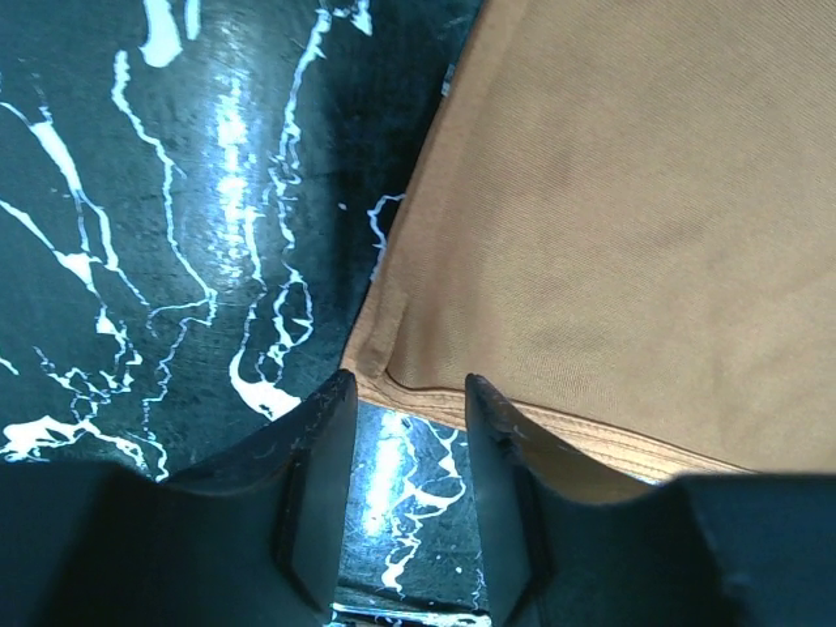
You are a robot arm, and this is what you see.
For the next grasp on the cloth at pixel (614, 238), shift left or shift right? right
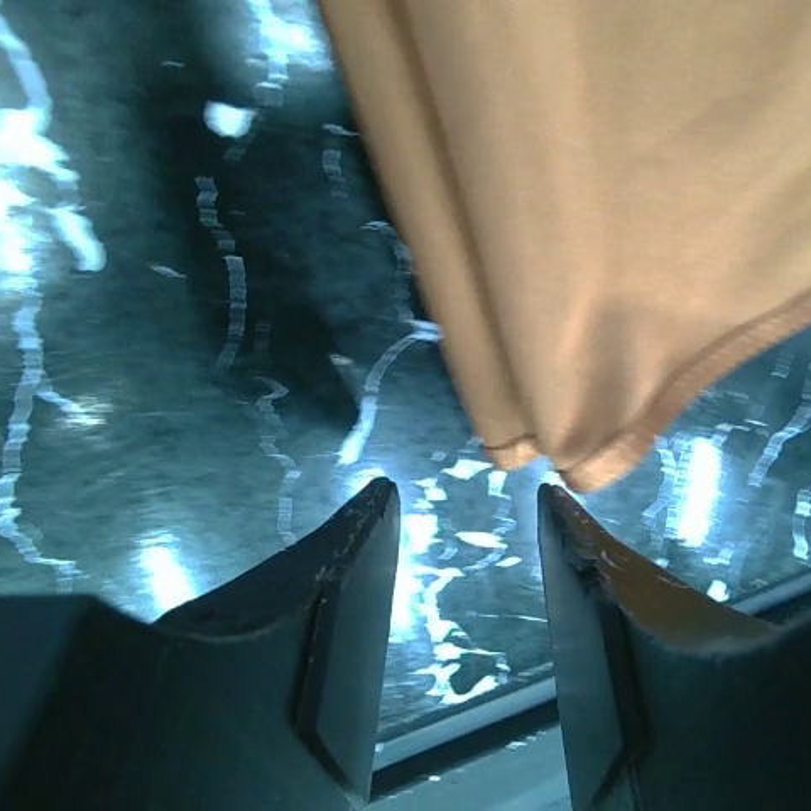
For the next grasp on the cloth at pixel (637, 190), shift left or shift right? right
